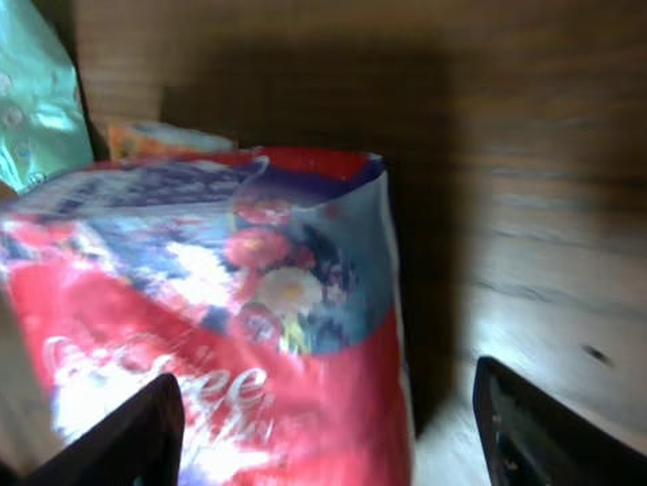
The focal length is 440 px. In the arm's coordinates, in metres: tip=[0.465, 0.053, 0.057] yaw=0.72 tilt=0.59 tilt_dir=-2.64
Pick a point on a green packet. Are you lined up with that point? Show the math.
Green packet: pixel (15, 73)
Going straight down, the gripper lands at: (356, 361)
Error right in the picture ≈ -0.193 m
Error up in the picture ≈ 0.075 m
Picture right, in the arm's axes = (cos(yaw), sin(yaw)) = (cos(0.72), sin(0.72)) = (0.752, 0.659)
Picture up, in the arm's axes = (-sin(yaw), cos(yaw)) = (-0.659, 0.752)
Move = error right * picture right + error up * picture up = -0.193 * (0.752, 0.659) + 0.075 * (-0.659, 0.752) = (-0.195, -0.071) m
New position = tip + move = (0.465, 0.053) + (-0.195, -0.071) = (0.270, -0.018) m
Length of the move = sqrt((-0.195)^2 + (-0.071)^2) = 0.208 m
Lined up (within 0.02 m)? 0.208 >= 0.02, so no
